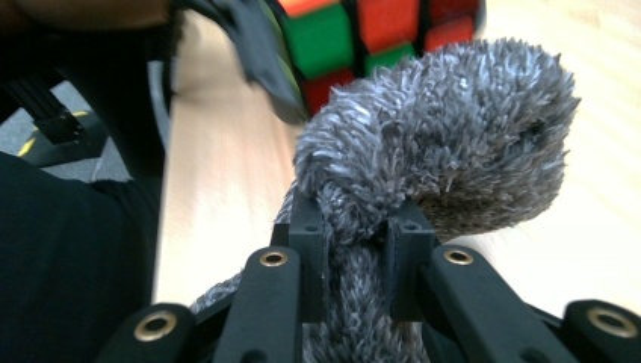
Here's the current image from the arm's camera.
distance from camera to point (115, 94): 39.8 cm
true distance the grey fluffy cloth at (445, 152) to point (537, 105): 2.6 cm
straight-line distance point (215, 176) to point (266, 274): 18.2 cm
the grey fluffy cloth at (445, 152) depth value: 8.5 cm
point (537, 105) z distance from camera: 8.3 cm
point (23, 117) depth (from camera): 144.7 cm
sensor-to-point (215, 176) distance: 23.3 cm
